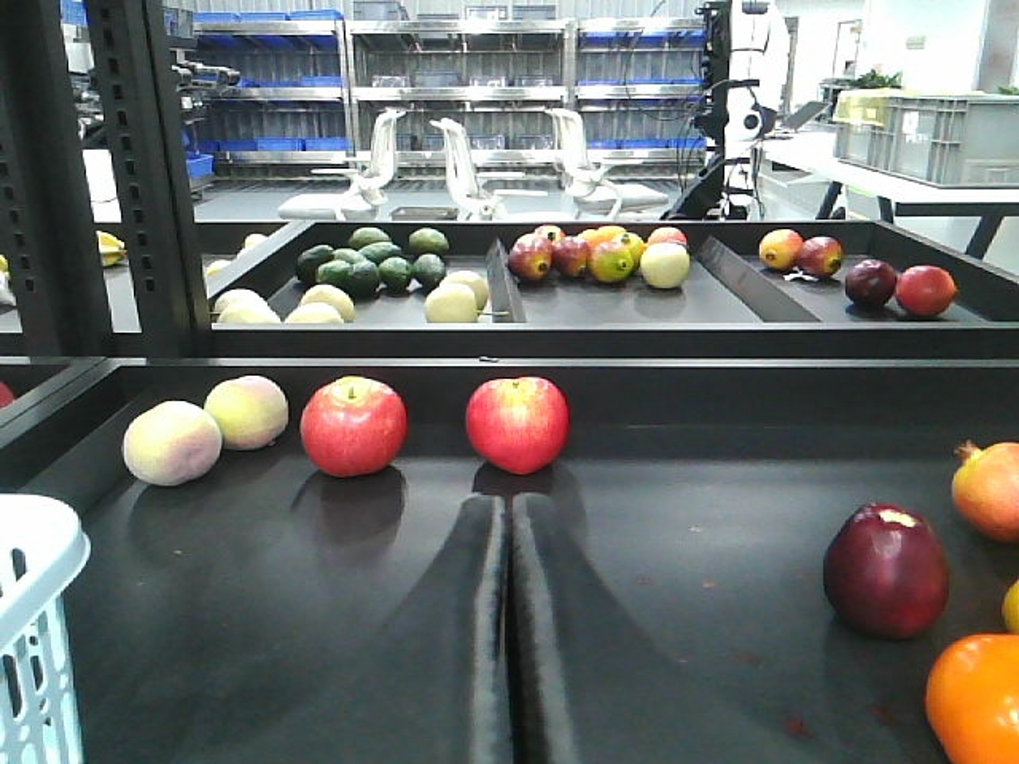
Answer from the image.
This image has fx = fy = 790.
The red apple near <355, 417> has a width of 3.8 in.
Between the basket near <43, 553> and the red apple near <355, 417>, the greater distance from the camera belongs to the red apple.
